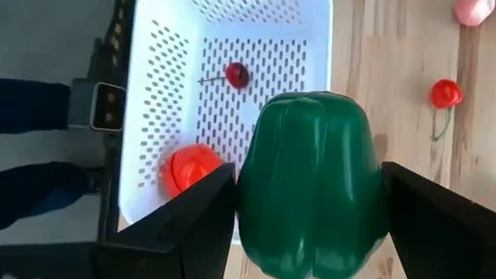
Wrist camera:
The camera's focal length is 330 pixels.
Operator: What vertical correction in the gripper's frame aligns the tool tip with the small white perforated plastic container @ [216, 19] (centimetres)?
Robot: The up/down move of the end effector in its own frame that lines it up with the small white perforated plastic container @ [216, 19] is 3.7 cm up.
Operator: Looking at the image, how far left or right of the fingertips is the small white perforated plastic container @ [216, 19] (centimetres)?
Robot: Roughly 7.3 cm left for the small white perforated plastic container @ [216, 19].
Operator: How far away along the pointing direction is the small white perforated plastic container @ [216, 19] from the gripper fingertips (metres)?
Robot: Around 0.234 m forward.
